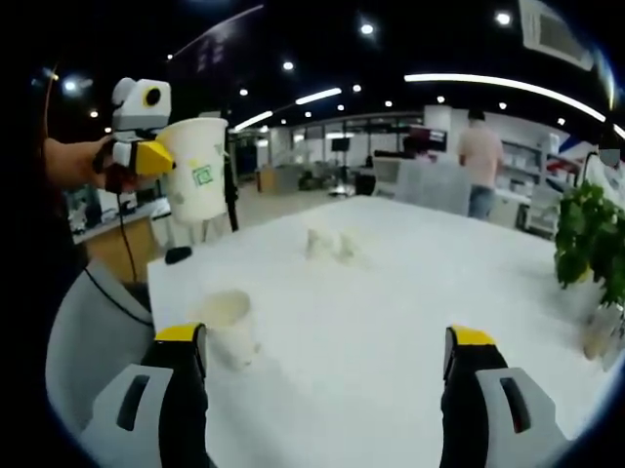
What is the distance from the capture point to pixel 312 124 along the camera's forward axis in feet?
18.375

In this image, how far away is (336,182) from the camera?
230.32 inches

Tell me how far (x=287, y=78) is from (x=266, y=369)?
4.682 metres

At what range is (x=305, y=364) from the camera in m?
0.243

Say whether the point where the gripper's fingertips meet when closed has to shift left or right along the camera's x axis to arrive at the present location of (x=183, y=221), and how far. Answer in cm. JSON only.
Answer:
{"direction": "left", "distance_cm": 13.3}

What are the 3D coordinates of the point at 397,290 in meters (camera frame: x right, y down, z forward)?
(0.154, 0.108, 0.393)

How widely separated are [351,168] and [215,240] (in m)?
5.263

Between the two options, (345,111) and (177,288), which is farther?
(345,111)

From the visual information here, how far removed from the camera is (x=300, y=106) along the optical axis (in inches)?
207.19

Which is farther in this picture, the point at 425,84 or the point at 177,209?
the point at 425,84

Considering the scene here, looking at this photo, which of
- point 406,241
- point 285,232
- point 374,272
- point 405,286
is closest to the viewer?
point 405,286

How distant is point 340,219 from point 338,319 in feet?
1.804

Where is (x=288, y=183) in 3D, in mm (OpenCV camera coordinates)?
(-938, -1499, 5636)

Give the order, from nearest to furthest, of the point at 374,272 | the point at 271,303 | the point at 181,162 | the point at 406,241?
the point at 181,162 < the point at 271,303 < the point at 374,272 < the point at 406,241

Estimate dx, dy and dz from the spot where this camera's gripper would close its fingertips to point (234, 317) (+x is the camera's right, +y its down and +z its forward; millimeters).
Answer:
(-116, 42, 93)

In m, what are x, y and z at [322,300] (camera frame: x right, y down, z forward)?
(0.001, 0.119, 0.375)

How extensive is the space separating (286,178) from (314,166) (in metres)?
0.976

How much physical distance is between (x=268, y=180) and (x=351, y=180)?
91.82 inches

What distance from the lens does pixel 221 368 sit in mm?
222

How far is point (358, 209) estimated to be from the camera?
39.16 inches

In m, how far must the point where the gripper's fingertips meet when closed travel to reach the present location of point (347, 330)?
0.199

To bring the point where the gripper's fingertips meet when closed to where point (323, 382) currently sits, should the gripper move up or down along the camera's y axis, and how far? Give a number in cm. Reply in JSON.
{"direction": "down", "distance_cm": 12.9}

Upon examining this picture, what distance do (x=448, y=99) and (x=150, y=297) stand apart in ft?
19.091

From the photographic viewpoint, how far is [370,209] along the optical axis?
991 mm

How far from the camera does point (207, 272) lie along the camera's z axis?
1.523ft

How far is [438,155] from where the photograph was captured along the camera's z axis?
254.1cm

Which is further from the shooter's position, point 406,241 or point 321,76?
point 321,76
